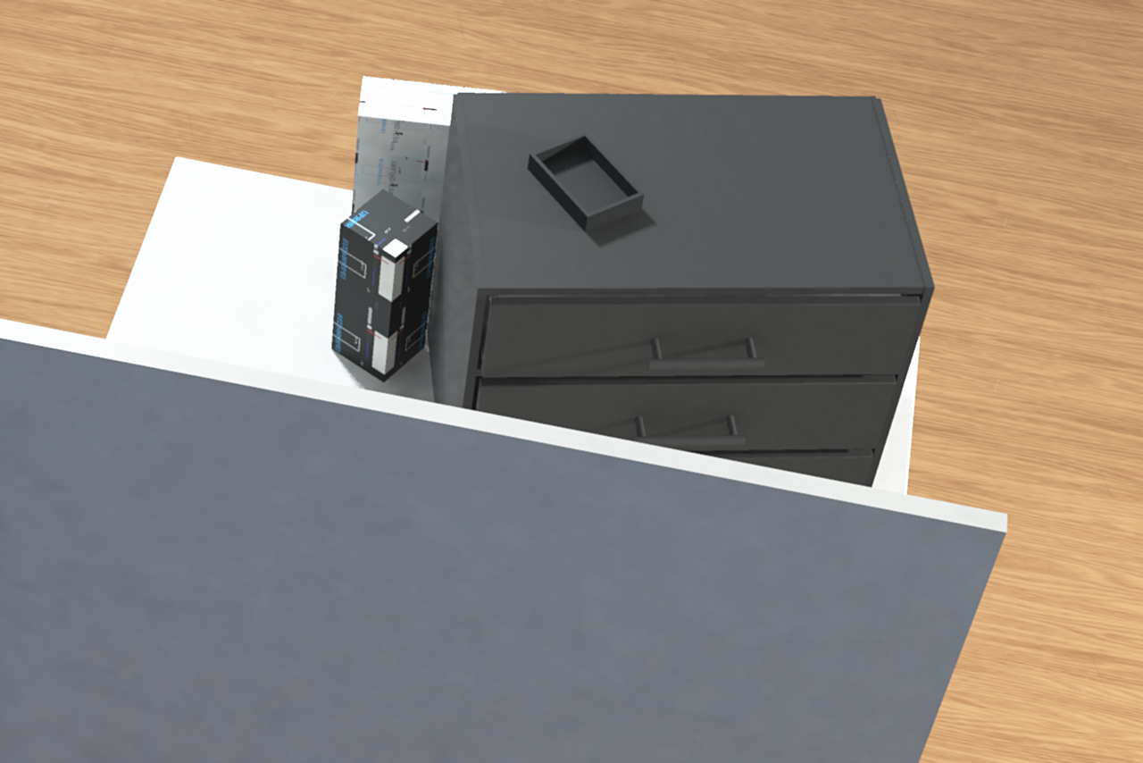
Depth estimate for the box at pixel (383, 284), please.
1. 2.71m
2. 1.84m
1. 2.71m

how much farther is the surface at (1095, 591) compared to the surface at (421, 210)
1. 0.87m
2. 1.84m
3. 0.41m
1. 0.87m

Distance of the surface at (604, 270) from camera < 6m?
1. No
2. Yes
2. Yes

Estimate the real-world distance between the box at pixel (383, 284) and the surface at (1101, 431).
1. 3.37m
2. 1.59m
2. 1.59m

